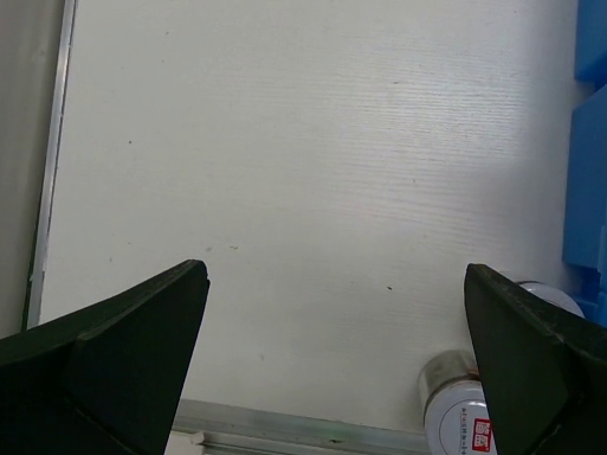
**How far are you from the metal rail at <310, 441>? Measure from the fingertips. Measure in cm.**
30.9

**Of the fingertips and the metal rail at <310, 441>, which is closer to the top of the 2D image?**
the fingertips

